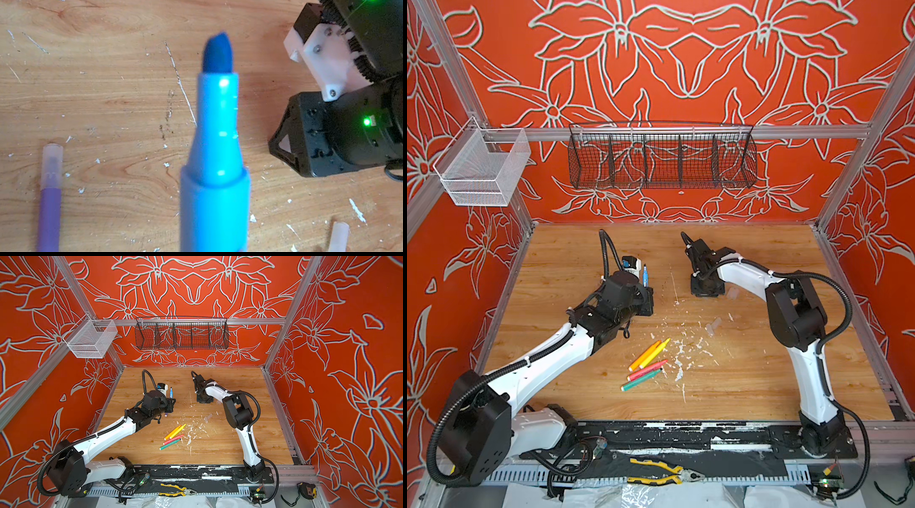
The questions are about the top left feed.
**Please estimate how far the purple pen seen at <47, 247> lies from the point at <398, 164>. Say it as you would aloud.**
twenty-six centimetres

**Depth reading at the purple pen seen at <47, 247>? Say it as you would aloud.**
twenty-two centimetres

**Estimate the distance from the camera to the point at <273, 232>. Say it as you would aloud.**
twenty-nine centimetres

**Tell me the distance from the camera to the point at <46, 3>. Say it as you would aloud.**
thirty-two centimetres

**Give me the range from the camera to the point at <258, 148>. Say it as you would aloud.**
thirty-three centimetres

**Which is farther away in this picture, the point at <124, 93> or the point at <398, 164>?**
the point at <124, 93>

**distance camera the point at <398, 161>
Say it as you would aloud.**
twenty centimetres

**I'm checking: the point at <263, 199> further than 60 centimetres from the camera? Reply YES or NO.**
NO

